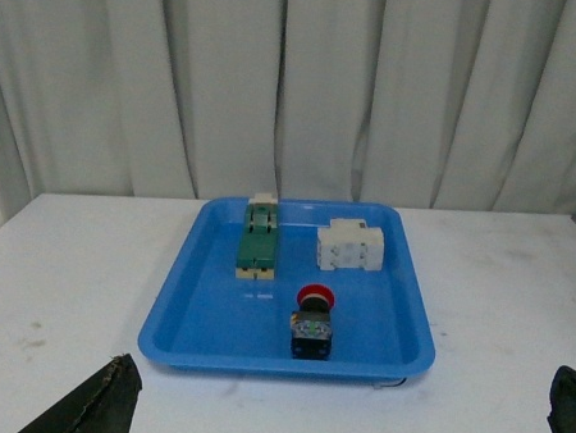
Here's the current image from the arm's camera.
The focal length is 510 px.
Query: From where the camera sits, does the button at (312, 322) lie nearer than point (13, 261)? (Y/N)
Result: Y
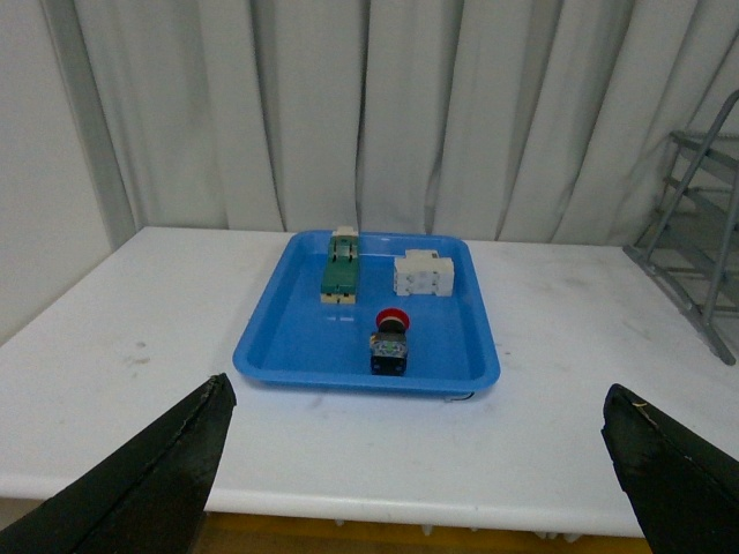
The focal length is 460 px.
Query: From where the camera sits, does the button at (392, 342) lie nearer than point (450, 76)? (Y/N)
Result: Y
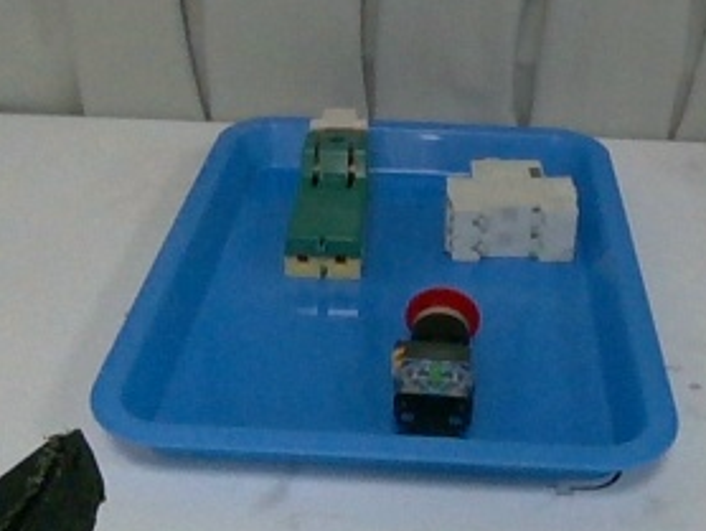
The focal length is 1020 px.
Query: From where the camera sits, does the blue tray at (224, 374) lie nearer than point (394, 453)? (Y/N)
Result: N
